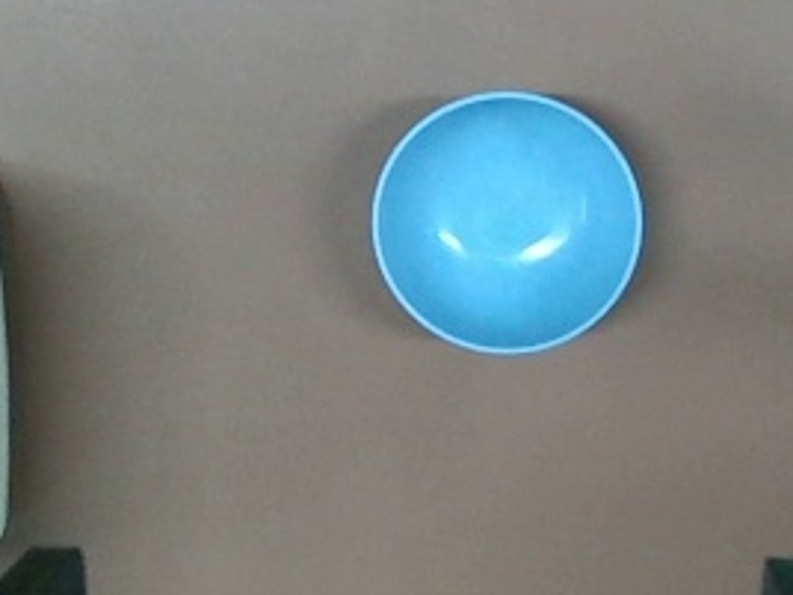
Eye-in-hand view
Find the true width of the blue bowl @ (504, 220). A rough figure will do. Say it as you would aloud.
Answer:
five inches
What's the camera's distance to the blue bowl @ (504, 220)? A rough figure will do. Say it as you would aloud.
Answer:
twenty-five inches
